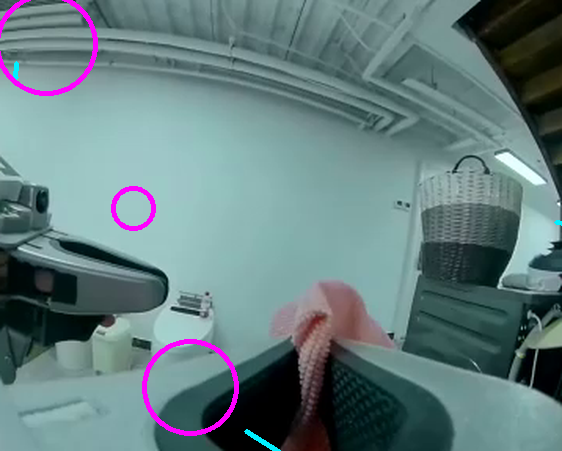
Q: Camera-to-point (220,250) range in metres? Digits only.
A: 2.04
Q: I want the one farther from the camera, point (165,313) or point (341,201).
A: point (341,201)
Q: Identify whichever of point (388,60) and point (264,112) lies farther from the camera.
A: point (264,112)
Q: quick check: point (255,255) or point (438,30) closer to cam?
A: point (438,30)
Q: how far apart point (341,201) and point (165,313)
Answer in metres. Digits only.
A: 1.81
